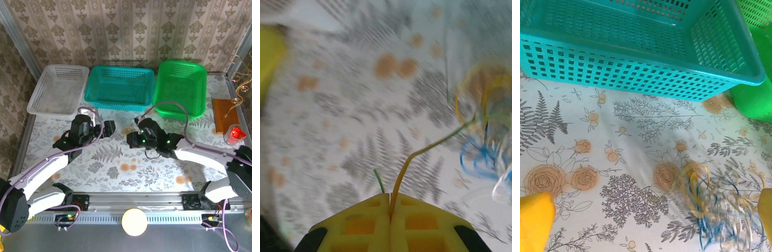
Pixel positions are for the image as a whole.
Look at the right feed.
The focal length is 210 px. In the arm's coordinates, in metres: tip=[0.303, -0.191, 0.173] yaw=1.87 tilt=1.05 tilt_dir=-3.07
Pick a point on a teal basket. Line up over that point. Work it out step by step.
Teal basket: pixel (640, 68)
Spot straight below the gripper: (601, 230)
Offset right in the picture ≈ 0.012 m
Offset up in the picture ≈ 0.168 m
Picture right, in the arm's axes = (cos(yaw), sin(yaw)) = (cos(1.87), sin(1.87)) = (-0.295, 0.956)
Picture up, in the arm's axes = (-sin(yaw), cos(yaw)) = (-0.956, -0.295)
Move = offset right · picture right + offset up · picture up = 0.012 · (-0.295, 0.956) + 0.168 · (-0.956, -0.295) = (-0.164, -0.038) m
Target = tip + move = (0.303, -0.191) + (-0.164, -0.038) = (0.139, -0.229) m
Distance to move = √((-0.164)² + (-0.038)²) = 0.168 m
Already lined up (within 0.02 m)? 0.168 ≥ 0.02, so no
